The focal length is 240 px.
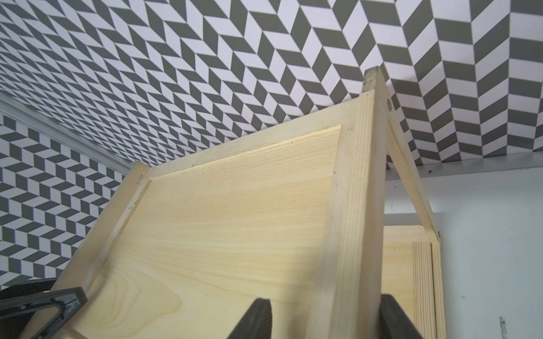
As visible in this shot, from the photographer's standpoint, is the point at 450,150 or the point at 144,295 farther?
the point at 450,150

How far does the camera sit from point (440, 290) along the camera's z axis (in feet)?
0.711

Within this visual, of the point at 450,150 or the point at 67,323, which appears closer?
the point at 67,323

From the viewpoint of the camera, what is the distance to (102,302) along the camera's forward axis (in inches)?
8.41

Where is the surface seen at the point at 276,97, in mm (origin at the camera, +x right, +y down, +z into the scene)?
(9, -92, 322)

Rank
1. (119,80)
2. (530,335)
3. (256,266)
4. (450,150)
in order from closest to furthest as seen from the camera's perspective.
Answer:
(256,266) → (530,335) → (450,150) → (119,80)

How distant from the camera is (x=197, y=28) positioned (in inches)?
10.93

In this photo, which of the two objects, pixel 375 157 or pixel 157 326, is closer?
pixel 375 157

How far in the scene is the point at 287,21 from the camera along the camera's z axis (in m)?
0.233

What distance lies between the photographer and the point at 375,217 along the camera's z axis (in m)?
0.086

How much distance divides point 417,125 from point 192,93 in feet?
1.063

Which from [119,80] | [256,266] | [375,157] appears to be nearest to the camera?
[375,157]

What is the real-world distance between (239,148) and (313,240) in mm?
107

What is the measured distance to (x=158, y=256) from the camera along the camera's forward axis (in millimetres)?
196

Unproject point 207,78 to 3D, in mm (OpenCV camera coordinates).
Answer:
(-85, -117, 339)

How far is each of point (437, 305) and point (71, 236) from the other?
0.809m

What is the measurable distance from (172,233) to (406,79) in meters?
0.265

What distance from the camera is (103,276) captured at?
0.775 feet

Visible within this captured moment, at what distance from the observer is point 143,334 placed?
0.159 m

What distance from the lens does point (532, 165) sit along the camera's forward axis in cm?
23.7

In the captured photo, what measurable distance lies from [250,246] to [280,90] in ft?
0.728

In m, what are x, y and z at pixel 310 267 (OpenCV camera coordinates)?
(0.018, 0.041, 0.103)

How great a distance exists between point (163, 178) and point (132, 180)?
2.17 inches
